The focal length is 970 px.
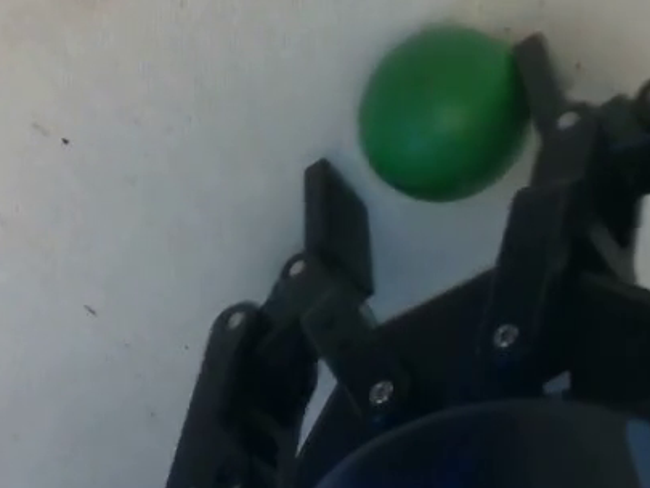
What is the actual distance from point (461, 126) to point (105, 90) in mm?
105

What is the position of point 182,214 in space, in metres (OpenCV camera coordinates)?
(-0.044, -0.009, 0.299)

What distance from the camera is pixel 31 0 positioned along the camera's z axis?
0.846ft

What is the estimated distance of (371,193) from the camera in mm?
290

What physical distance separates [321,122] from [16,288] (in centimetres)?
12.0

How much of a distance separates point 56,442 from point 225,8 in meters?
0.194

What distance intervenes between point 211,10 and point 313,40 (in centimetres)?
2.8

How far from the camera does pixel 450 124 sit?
0.228m

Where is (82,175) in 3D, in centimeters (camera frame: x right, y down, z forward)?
(-7.2, -2.0, 29.2)

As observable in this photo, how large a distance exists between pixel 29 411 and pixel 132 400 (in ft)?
0.130

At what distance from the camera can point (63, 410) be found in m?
0.359

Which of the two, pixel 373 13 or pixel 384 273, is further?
pixel 384 273

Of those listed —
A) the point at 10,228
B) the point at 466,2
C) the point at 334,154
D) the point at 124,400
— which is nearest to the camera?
the point at 466,2

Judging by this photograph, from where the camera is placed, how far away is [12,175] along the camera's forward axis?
293 millimetres

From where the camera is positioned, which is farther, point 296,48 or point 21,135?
point 21,135

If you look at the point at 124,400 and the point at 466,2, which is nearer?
the point at 466,2

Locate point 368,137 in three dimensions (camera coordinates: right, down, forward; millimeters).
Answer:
(11, -26, 240)

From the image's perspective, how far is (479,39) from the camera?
23.5 cm

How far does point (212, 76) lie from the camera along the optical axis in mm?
269

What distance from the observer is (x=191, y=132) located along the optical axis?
281 mm

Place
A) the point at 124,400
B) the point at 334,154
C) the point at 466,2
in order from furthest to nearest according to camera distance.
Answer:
1. the point at 124,400
2. the point at 334,154
3. the point at 466,2

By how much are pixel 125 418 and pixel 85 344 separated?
0.039 metres

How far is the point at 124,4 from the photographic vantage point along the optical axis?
0.257m
